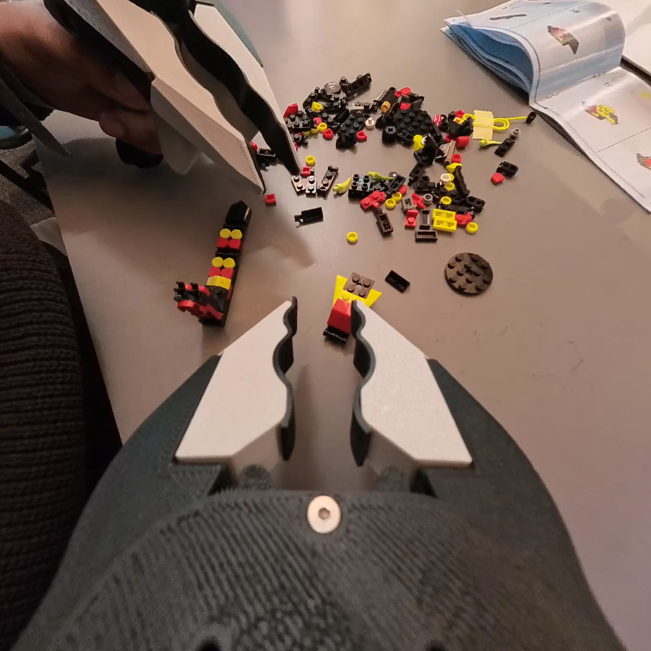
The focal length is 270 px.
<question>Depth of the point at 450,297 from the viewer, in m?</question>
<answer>0.189 m</answer>
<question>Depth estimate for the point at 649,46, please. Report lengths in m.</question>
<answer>0.257 m</answer>
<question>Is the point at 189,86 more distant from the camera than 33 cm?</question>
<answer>no</answer>
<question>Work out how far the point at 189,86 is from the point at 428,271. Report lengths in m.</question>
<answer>0.172 m</answer>
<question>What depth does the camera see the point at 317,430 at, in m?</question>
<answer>0.164 m</answer>
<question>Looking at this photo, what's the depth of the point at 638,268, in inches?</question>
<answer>7.5 in</answer>
